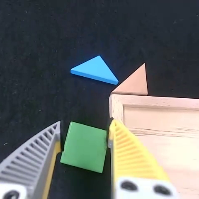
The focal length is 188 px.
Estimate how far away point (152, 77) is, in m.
0.188
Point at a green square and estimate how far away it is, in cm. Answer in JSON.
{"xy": [84, 146], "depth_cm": 15.4}
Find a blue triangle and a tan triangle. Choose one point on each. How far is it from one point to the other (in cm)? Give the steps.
Blue triangle: at (94, 71), depth ≈ 17.9 cm
Tan triangle: at (133, 81), depth ≈ 17.8 cm
Gap across the image ≈ 3.8 cm
Depth gap = 17.9 − 17.8 = 0.1 cm
Straight-line distance = √(gap across the image² + depth gap²) = √(3.8² + 0.1²) = 3.8 cm
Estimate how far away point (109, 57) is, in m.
0.193
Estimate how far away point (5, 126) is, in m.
0.163
